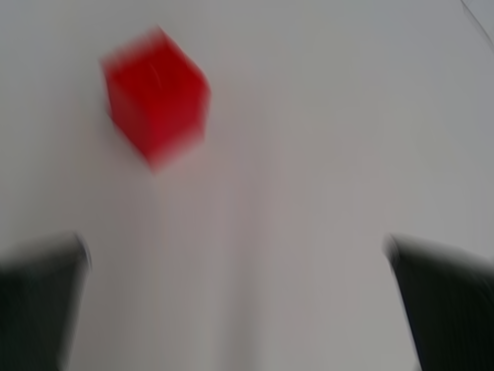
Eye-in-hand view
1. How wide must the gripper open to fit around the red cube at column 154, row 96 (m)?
About 0.050 meters
